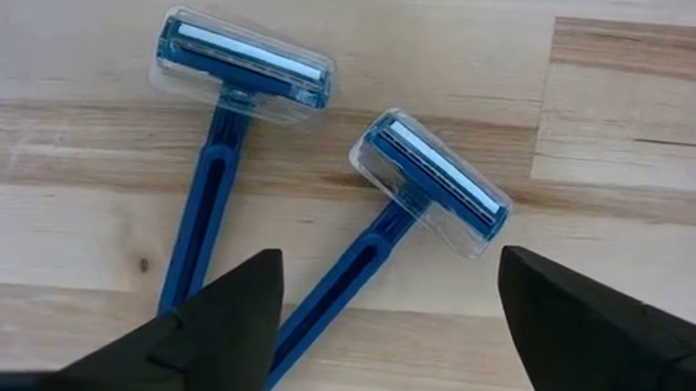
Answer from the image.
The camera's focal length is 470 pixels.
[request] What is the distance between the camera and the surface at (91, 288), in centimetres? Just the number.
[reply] 14.6
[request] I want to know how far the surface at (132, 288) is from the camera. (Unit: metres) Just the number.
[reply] 0.146
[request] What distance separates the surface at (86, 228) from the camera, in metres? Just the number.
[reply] 0.141
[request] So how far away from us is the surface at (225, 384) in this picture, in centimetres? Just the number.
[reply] 7.2
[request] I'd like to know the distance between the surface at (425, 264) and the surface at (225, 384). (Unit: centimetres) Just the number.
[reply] 8.2
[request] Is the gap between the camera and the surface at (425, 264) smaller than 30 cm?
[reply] Yep.
